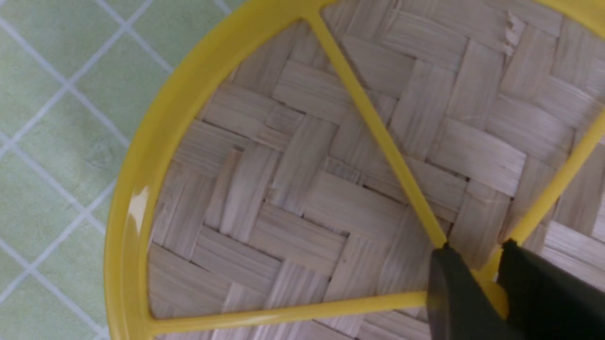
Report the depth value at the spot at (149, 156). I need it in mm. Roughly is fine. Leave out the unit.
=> 136
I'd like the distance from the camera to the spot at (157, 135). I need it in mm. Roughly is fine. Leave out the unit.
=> 137
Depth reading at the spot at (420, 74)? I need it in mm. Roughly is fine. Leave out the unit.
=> 137
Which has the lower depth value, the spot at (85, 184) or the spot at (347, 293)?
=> spot at (347, 293)
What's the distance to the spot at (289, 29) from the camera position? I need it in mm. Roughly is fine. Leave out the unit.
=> 138
